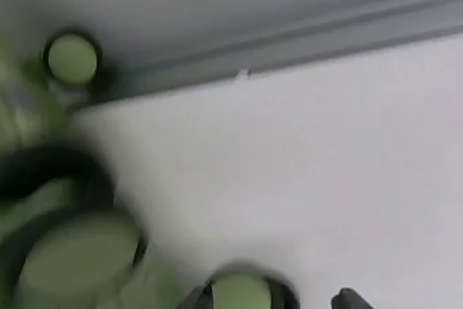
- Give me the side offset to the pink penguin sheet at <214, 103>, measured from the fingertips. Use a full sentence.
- I don't see a pink penguin sheet.
